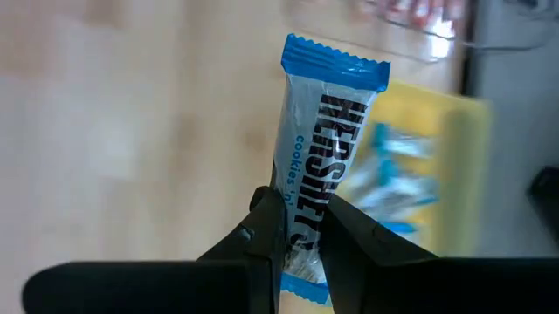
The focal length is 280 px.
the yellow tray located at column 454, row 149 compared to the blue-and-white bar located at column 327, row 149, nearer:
The blue-and-white bar
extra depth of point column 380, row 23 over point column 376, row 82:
24.9 centimeters
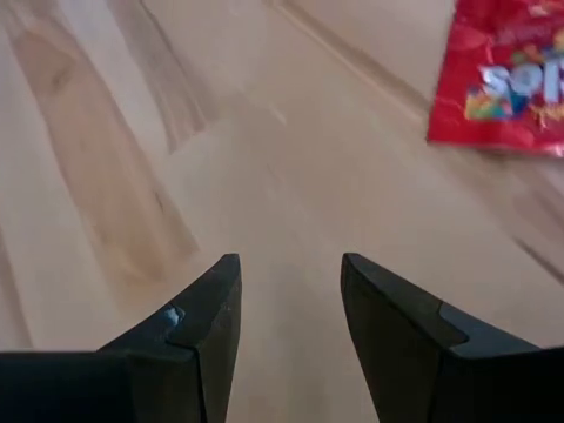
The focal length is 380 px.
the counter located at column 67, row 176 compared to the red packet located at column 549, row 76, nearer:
The red packet
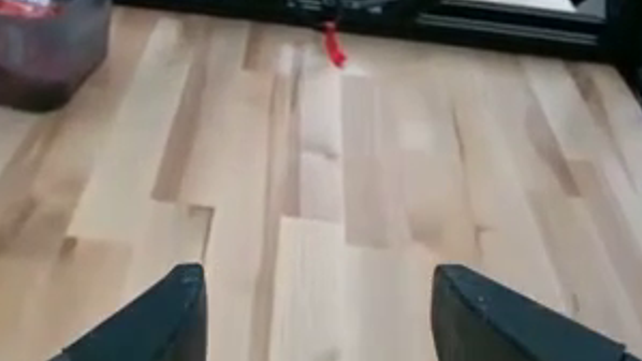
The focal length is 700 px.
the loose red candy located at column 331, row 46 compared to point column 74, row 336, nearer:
Point column 74, row 336
